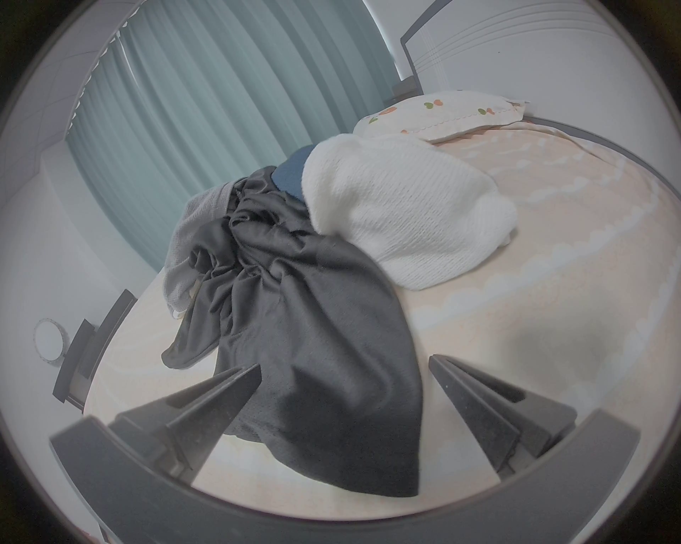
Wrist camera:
How far back from the spot at <387, 213> is the spot at <192, 158> along the optical axis? Answer in a sentence. -> The distance from the camera to the spot at <192, 158> minus the distance to the spot at <387, 213> comes out to 94.0 centimetres.
Please tell me the depth of the spot at <389, 359> as seen from the camera. Use a full sentence. -> Measured from the camera, the spot at <389, 359> is 8.2 centimetres away.
Pick the nearer of the spot at <320, 245> and the spot at <255, 194>. Use a full sentence. -> For the spot at <320, 245> versus the spot at <255, 194>, closer to the camera is the spot at <320, 245>.
What's the camera's distance to the spot at <382, 269>? Use a full sentence. -> From the viewpoint of this photo, the spot at <382, 269> is 12.5 centimetres away.
